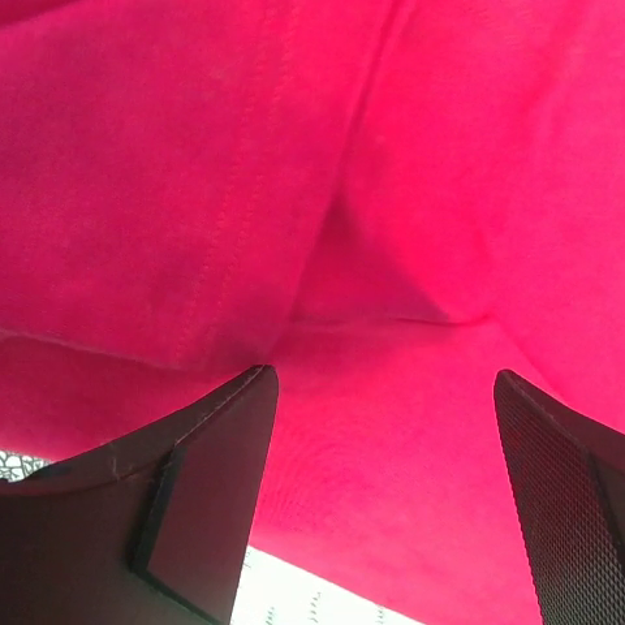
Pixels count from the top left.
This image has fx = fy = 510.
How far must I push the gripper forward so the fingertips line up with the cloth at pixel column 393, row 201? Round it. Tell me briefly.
I'd say 4 centimetres.
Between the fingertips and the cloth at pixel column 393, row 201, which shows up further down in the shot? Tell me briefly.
In the shot, the fingertips appear further down.
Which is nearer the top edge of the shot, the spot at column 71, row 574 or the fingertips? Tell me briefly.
The fingertips are nearer the top of the shot than the spot at column 71, row 574.
